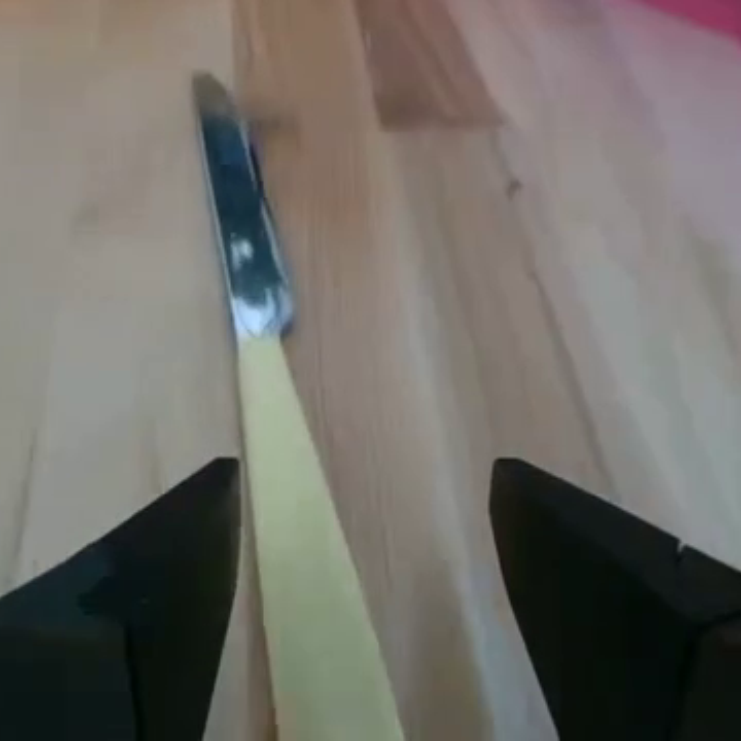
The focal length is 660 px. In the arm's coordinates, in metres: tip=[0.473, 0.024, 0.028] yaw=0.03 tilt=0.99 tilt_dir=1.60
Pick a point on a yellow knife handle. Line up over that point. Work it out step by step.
Yellow knife handle: at (334, 707)
Going straight down, the gripper lands at: (357, 546)
Offset right in the picture ≈ -0.006 m
Offset up in the picture ≈ -0.029 m
Picture right, in the arm's axes = (cos(yaw), sin(yaw)) = (cos(0.03), sin(0.03)) = (1.000, 0.030)
Picture up, in the arm's axes = (-sin(yaw), cos(yaw)) = (-0.030, 1.000)
Move = offset right × picture right + offset up × picture up = -0.006 × (1.000, 0.030) + (-0.029) × (-0.030, 1.000) = (-0.005, -0.029) m
Goal = tip + move = (0.473, 0.024) + (-0.005, -0.029) = (0.468, -0.005) m
Distance to move = √((-0.005)² + (-0.029)²) = 0.029 m
Lined up to begin with (within 0.02 m)? 0.029 ≥ 0.02, so no
